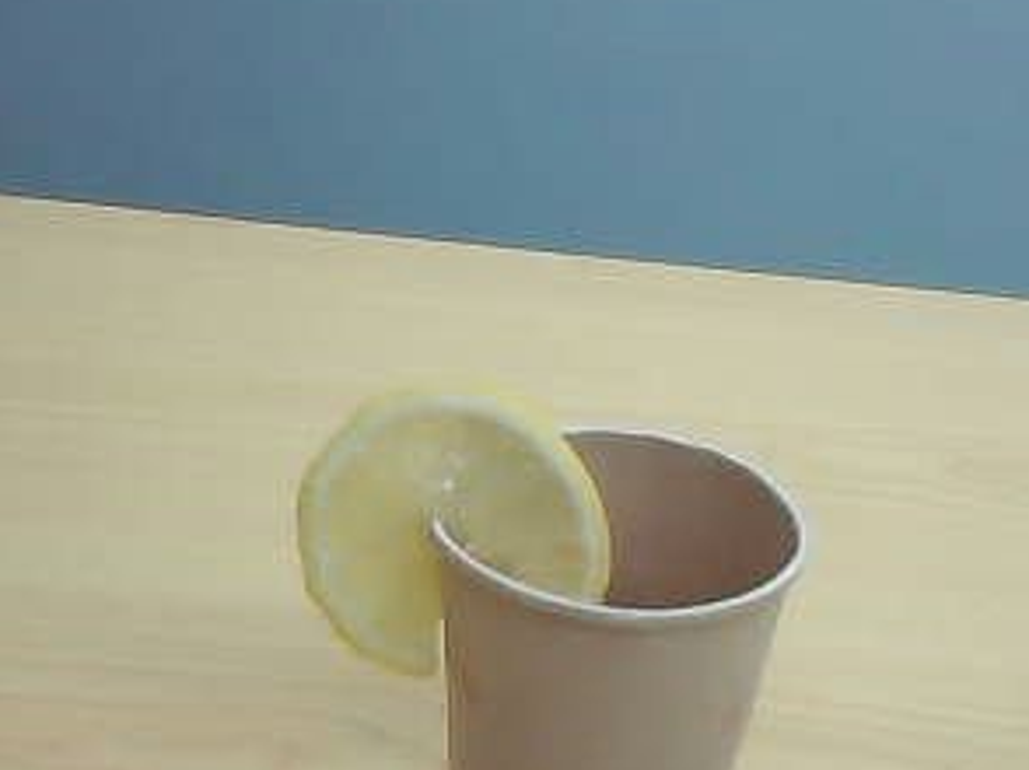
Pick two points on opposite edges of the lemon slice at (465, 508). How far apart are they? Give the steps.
Physical size ≈ 5.7 cm
Edge pixels: (304, 581), (579, 458)
Size in pixels = √((579 - 304)² + (581 - 458)²) = 301 px
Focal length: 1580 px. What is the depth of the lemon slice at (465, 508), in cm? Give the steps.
Distance from the camera = focal length × physical size / size in pixels = 1580 × 5.7 / 301 = 29.9 cm
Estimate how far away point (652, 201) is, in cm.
73.0
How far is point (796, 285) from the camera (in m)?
0.73
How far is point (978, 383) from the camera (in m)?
0.65
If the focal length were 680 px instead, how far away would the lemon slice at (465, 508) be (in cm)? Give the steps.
Distance from the camera = focal length × physical size / size in pixels = 680 × 5.7 / 301 = 12.9 cm
